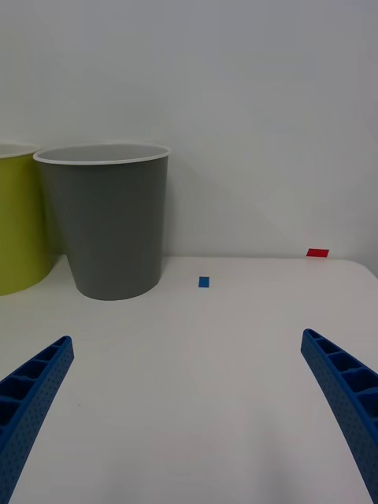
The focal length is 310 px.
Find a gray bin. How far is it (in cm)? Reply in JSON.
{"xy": [109, 214], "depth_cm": 43.9}
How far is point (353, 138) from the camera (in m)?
0.551
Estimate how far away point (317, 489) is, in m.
0.264
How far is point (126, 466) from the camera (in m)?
0.279
